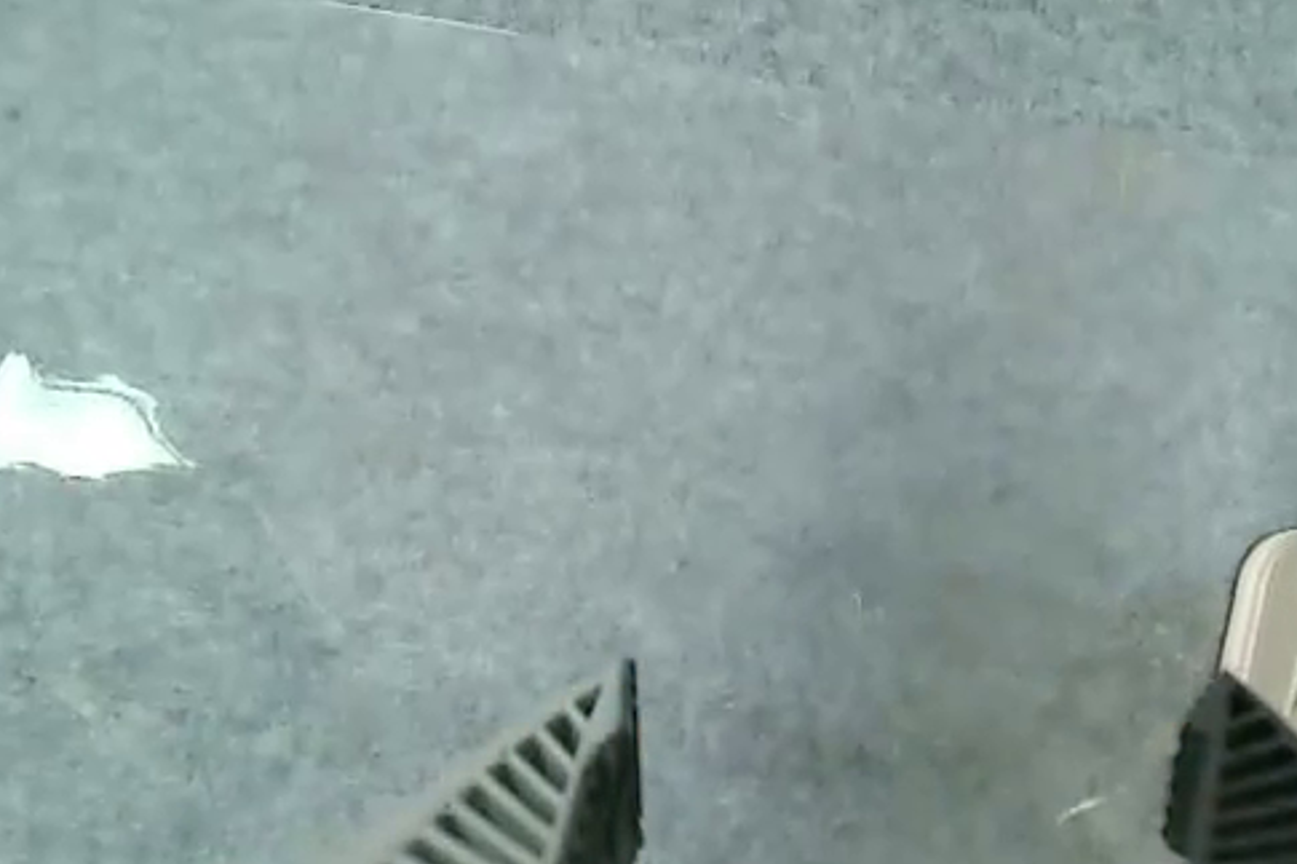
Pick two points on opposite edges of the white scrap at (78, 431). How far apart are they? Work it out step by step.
Actual size ≈ 2.3 cm
Edge pixels: (75, 478), (82, 382)
Size in pixels = √((82 − 75)² + (478 − 382)²) = 96 px
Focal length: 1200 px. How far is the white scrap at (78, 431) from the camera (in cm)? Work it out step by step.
Depth = focal length × actual size / size in pixels = 1200 × 2.3 / 96 = 28.8 cm
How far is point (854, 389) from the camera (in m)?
0.30
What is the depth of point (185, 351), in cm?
28.2
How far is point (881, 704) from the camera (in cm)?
27.8
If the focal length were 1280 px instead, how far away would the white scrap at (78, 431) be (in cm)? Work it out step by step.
Depth = focal length × actual size / size in pixels = 1280 × 2.3 / 96 = 30.7 cm
